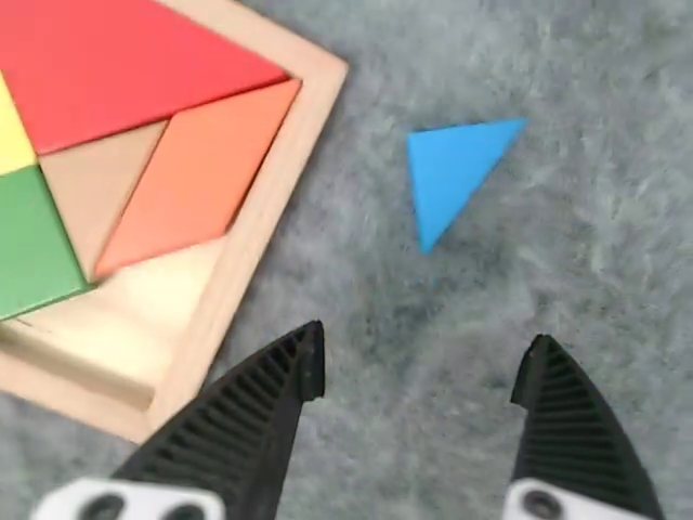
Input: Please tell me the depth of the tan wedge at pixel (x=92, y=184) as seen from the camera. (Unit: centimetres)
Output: 13.3
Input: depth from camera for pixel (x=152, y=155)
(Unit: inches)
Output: 5.2
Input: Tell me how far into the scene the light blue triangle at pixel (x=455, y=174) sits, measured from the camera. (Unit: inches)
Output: 5.6
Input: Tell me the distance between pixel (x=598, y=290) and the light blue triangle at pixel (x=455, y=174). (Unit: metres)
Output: 0.060
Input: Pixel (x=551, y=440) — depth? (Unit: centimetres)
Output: 8.7
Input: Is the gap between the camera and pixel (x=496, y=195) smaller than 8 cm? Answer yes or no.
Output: no
